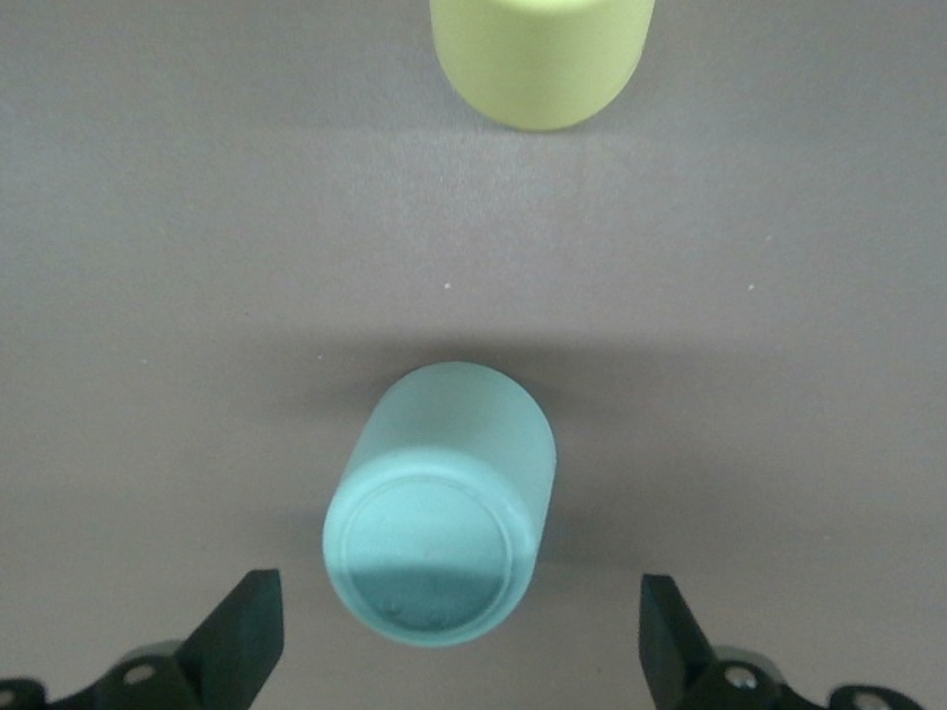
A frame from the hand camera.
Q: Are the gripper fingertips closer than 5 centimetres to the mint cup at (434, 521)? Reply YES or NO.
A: YES
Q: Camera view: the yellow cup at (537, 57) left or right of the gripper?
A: right
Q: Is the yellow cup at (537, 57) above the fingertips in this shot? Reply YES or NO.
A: YES
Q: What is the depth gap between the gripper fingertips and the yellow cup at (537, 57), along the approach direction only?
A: approx. 1.9 centimetres
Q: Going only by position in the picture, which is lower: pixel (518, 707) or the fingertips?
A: pixel (518, 707)
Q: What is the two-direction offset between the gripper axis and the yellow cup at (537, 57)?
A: 1.9 centimetres right / 14.4 centimetres up
